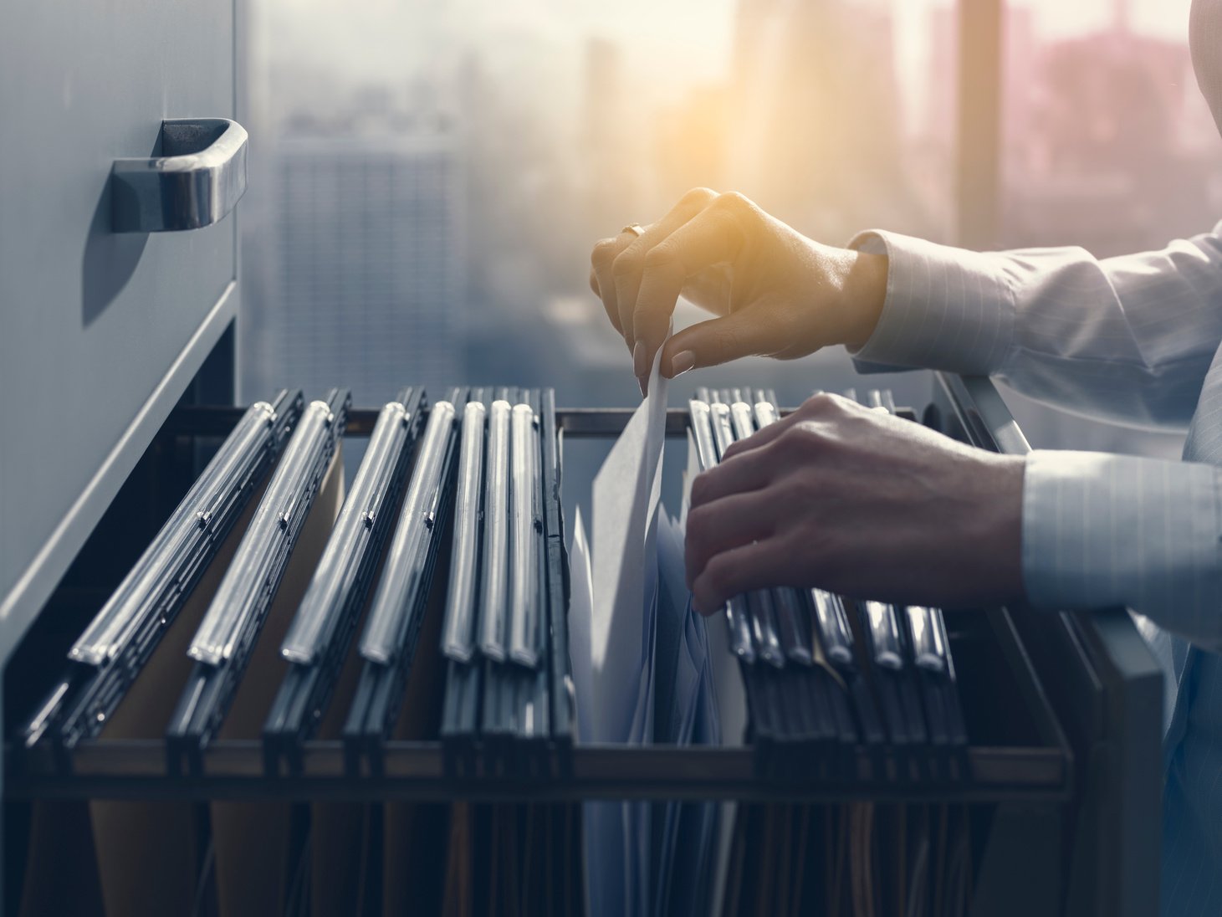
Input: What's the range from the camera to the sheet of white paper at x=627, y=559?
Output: 73.1 cm
